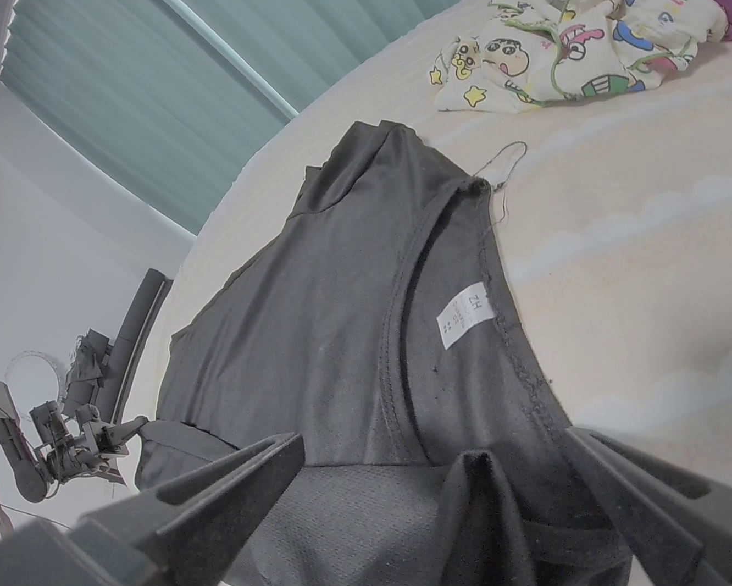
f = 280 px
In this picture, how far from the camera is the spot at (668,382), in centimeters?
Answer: It's roughly 5.9 centimeters from the lens.
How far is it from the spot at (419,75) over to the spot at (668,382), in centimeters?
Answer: About 50.2 centimeters apart.
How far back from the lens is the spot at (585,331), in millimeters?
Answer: Approximately 88 millimeters.
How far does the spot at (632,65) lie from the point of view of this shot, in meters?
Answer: The depth is 0.098 meters.
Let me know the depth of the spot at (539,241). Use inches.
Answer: Somewhere near 4.7 inches.
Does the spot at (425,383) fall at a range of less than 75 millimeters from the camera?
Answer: No
